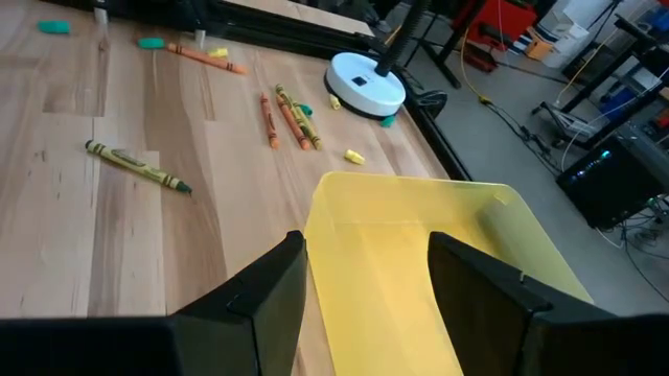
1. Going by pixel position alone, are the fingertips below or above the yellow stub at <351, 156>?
below
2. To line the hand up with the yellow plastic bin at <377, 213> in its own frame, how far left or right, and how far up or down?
1.0 inches right, 3.6 inches down
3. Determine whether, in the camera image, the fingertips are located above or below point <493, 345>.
above
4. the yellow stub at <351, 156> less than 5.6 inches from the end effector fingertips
no
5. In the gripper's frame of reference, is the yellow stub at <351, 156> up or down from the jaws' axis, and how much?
2.1 inches down
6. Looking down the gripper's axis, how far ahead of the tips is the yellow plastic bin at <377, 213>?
about 8.8 inches
